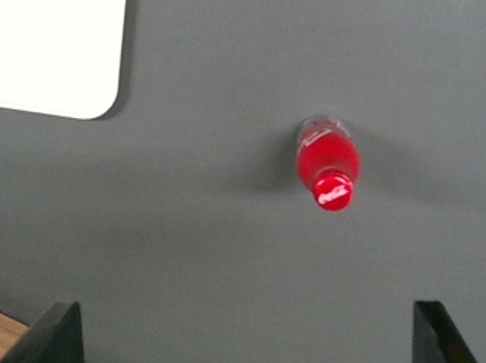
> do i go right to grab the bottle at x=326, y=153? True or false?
true
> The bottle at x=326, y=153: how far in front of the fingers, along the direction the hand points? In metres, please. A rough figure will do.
approx. 0.27 m
